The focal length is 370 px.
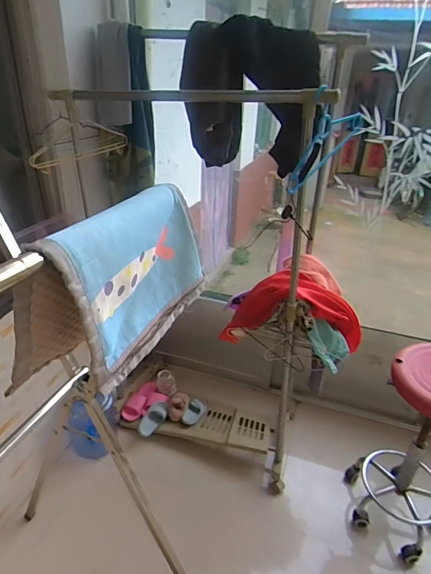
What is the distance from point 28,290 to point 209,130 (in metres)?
1.05

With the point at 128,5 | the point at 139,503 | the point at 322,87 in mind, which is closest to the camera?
the point at 322,87

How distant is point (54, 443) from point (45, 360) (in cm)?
125.9

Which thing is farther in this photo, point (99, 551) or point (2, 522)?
point (99, 551)

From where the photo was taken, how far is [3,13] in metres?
1.29

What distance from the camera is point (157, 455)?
6.417 ft

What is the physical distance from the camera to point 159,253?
2.163 feet

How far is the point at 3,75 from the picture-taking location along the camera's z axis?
4.555 ft

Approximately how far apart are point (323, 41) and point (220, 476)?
2006 millimetres

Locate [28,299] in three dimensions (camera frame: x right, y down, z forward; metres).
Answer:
(-0.237, 0.016, 0.468)

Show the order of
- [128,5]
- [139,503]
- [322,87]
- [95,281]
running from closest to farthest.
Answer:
[95,281], [322,87], [139,503], [128,5]

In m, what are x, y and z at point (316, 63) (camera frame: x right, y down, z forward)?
(0.321, -0.707, 1.167)

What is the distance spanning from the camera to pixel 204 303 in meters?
2.19

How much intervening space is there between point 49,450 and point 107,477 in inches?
12.28

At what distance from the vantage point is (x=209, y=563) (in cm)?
209.5

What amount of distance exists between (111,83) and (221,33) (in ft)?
1.57

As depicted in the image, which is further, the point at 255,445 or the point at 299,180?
the point at 255,445

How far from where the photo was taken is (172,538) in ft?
6.78

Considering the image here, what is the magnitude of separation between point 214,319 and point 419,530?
1.36 m

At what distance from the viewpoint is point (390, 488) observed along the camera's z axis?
1559mm

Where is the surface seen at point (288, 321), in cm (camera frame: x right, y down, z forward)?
(25.4, 12.2, 128.7)

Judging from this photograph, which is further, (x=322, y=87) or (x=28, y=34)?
(x=28, y=34)

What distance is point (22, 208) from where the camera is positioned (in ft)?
5.35
